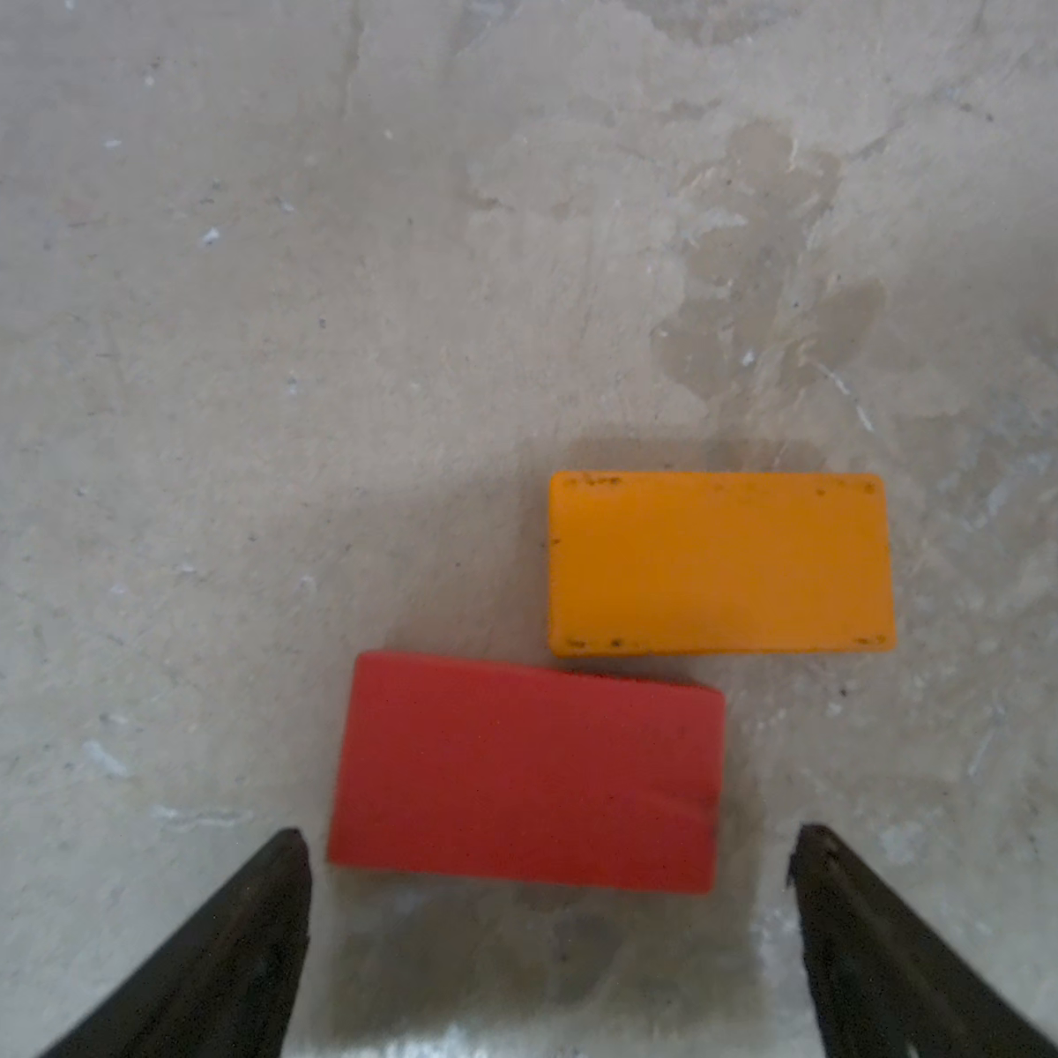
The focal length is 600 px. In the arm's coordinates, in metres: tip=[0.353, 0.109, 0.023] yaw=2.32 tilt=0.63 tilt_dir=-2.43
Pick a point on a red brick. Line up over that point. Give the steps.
Red brick: at (525, 774)
Spot straight below the gripper: (542, 865)
Error right in the picture ≈ -0.003 m
Error up in the picture ≈ 0.013 m
Picture right, in the arm's axes = (cos(yaw), sin(yaw)) = (cos(2.32), sin(2.32)) = (-0.681, 0.732)
Picture up, in the arm's axes = (-sin(yaw), cos(yaw)) = (-0.732, -0.681)
Move = error right × picture right + error up × picture up = -0.003 × (-0.681, 0.732) + 0.013 × (-0.732, -0.681) = (-0.007, -0.011) m
Goal = tip + move = (0.353, 0.109) + (-0.007, -0.011) = (0.346, 0.098) m
Distance to move = √((-0.007)² + (-0.011)²) = 0.013 m
Lined up before moving (within 0.02 m)? 0.013 < 0.02, so yes
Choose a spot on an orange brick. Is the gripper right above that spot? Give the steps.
Orange brick: at (719, 561)
Spot straight below the gripper: (542, 865)
Error right in the picture ≈ 0.030 m
Error up in the picture ≈ 0.045 m
Picture right, in the arm's axes = (cos(yaw), sin(yaw)) = (cos(2.32), sin(2.32)) = (-0.681, 0.732)
Picture up, in the arm's axes = (-sin(yaw), cos(yaw)) = (-0.732, -0.681)
Move = error right × picture right + error up × picture up = 0.030 × (-0.681, 0.732) + 0.045 × (-0.732, -0.681) = (-0.053, -0.009) m
Goal = tip + move = (0.353, 0.109) + (-0.053, -0.009) = (0.300, 0.100) m
Distance to move = √((-0.053)² + (-0.009)²) = 0.054 m
Lined up (within 0.02 m)? 0.054 ≥ 0.02, so no
